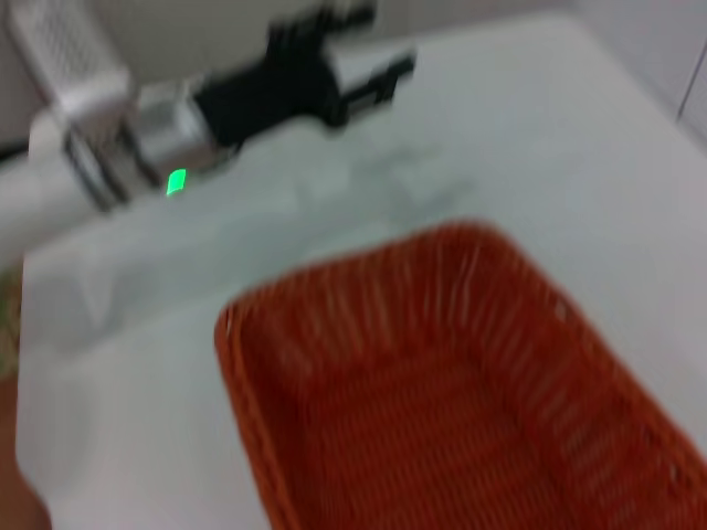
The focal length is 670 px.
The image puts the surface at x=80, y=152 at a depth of 39.9 cm.
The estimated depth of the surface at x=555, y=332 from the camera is 40.6 cm.
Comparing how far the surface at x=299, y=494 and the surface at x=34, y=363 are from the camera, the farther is the surface at x=34, y=363.
